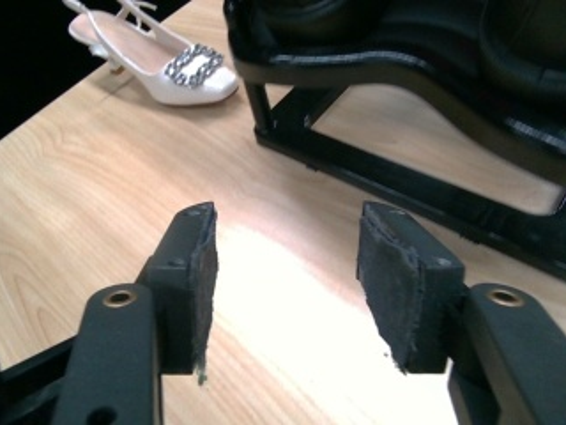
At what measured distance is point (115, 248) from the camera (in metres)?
0.31

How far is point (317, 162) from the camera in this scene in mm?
313

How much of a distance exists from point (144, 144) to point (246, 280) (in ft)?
0.66

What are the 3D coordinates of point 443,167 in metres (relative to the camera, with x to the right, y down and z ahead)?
(0.120, -0.034, 0.299)

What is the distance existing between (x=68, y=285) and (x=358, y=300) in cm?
22.7

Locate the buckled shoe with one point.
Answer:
(165, 57)

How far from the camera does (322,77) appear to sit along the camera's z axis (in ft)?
0.76

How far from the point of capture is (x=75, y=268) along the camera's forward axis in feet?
1.01

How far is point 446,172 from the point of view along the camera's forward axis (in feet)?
0.97

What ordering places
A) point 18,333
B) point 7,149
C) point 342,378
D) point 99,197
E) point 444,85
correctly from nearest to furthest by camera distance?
point 444,85 < point 342,378 < point 18,333 < point 99,197 < point 7,149

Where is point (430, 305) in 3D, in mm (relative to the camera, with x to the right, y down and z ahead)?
(29, 18, 77)

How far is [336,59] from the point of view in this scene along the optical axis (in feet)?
0.73

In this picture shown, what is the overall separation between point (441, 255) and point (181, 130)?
0.35 m

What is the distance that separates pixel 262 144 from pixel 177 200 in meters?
0.09

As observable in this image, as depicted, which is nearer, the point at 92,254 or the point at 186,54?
the point at 92,254

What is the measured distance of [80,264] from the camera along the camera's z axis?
0.31 m

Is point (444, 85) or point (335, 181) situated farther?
point (335, 181)

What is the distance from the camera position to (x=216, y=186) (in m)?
0.33
